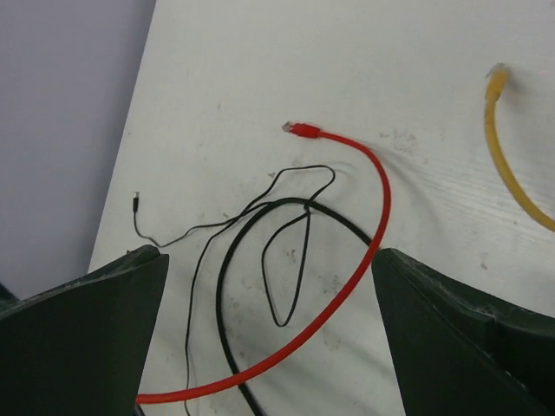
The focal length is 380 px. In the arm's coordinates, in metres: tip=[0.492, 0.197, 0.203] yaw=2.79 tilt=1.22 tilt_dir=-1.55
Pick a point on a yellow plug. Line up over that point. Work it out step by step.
Yellow plug: at (499, 76)
Going straight down, the gripper lands at: (449, 265)
Gap right in the picture: about 0.049 m
Gap up in the picture: about 0.134 m
Picture right, in the arm's axes = (cos(yaw), sin(yaw)) = (cos(2.79), sin(2.79)) = (-0.939, 0.344)
Picture up, in the arm's axes = (-sin(yaw), cos(yaw)) = (-0.344, -0.939)
Move = gap right * picture right + gap up * picture up = 0.049 * (-0.939, 0.344) + 0.134 * (-0.344, -0.939) = (-0.092, -0.109) m
New position = tip + move = (0.492, 0.197) + (-0.092, -0.109) = (0.400, 0.088) m
Length of the move = sqrt((-0.092)^2 + (-0.109)^2) = 0.143 m
Already lined up (within 0.02 m)? 0.143 >= 0.02, so no
